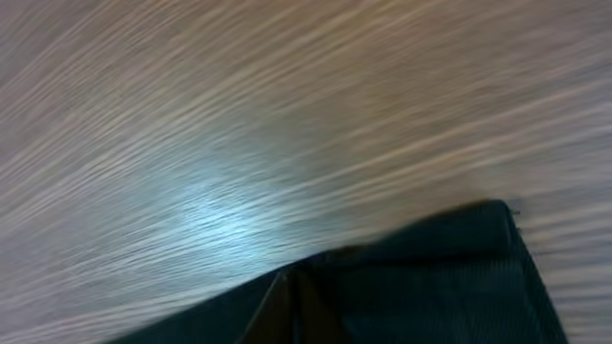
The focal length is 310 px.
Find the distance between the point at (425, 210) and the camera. 85 mm
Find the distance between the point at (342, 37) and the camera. 93 mm
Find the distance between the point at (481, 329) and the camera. 81 mm
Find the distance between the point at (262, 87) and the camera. 104 mm
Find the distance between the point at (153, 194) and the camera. 126 mm
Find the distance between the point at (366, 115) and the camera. 91 mm
